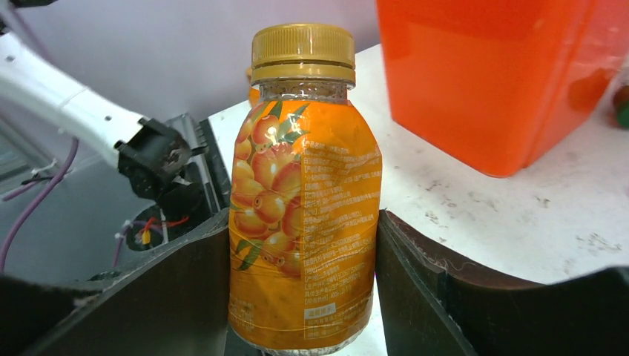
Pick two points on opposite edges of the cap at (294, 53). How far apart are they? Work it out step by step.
Actual size: about 3.7 cm
Endpoints: (251, 53), (354, 54)
Size in the image = sqrt((354 - 251)^2 + (54 - 53)^2) = 103 px
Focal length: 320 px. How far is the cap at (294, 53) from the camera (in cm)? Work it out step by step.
Depth = focal length * actual size / size in the image = 320 * 3.7 / 103 = 11.5 cm
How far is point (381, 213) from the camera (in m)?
0.136
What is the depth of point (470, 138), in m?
0.424
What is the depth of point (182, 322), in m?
0.084
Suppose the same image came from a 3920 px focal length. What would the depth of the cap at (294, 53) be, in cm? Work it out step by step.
Depth = focal length * actual size / size in the image = 3920 * 3.7 / 103 = 140.8 cm
